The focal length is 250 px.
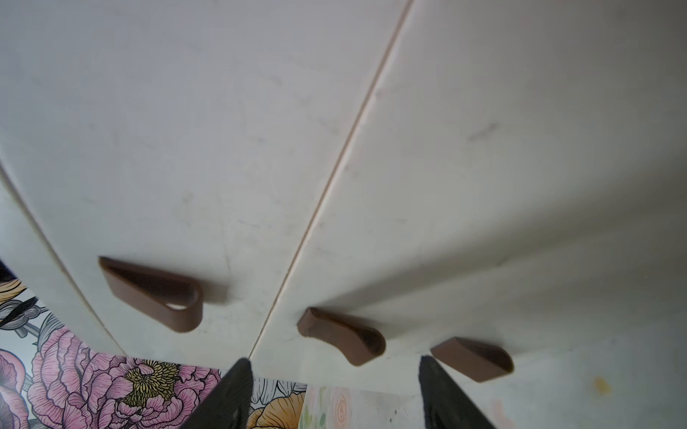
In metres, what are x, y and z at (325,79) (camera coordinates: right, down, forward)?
(-0.003, -0.023, 0.047)

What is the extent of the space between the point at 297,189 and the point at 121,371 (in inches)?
25.13

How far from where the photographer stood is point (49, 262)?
9.1 cm

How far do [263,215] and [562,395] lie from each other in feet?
0.562

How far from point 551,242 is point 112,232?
5.37 inches

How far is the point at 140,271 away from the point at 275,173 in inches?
2.97

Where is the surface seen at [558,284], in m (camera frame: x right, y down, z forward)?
(0.078, 0.024, 0.093)

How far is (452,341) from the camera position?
0.131m

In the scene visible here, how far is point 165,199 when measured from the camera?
0.068 metres

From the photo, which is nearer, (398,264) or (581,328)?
(398,264)

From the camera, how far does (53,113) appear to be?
0.053 meters

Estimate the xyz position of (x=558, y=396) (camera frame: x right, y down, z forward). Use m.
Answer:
(0.112, 0.089, 0.131)

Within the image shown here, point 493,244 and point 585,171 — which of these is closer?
point 585,171

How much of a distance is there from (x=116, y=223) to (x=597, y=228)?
140mm

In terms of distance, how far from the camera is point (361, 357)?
117 millimetres

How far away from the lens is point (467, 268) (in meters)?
0.088

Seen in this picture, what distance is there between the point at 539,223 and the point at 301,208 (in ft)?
0.213

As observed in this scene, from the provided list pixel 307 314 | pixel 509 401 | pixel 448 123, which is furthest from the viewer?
pixel 509 401

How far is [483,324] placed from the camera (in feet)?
0.392

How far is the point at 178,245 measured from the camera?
83mm

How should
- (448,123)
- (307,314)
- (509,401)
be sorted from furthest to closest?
(509,401) → (307,314) → (448,123)

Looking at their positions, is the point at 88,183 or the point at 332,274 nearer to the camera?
the point at 88,183

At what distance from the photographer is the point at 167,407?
0.468m
